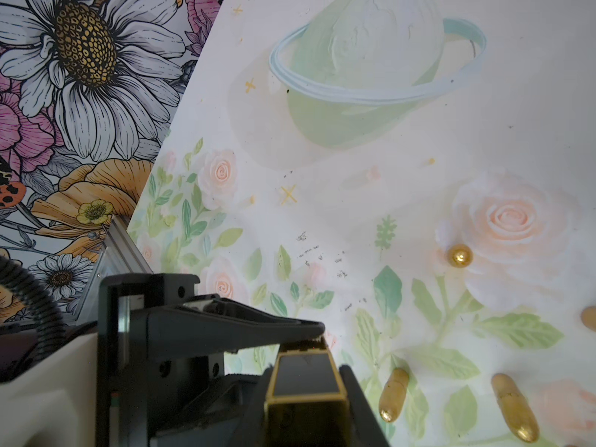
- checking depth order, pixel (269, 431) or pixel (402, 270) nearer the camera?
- pixel (269, 431)
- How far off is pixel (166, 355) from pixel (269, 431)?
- 68 mm
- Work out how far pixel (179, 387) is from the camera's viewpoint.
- 125 mm
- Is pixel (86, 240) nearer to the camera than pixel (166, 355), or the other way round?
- pixel (166, 355)
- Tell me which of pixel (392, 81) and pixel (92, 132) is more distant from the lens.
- pixel (92, 132)
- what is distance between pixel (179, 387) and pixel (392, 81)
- 331 mm
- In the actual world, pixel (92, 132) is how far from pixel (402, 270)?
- 568 mm
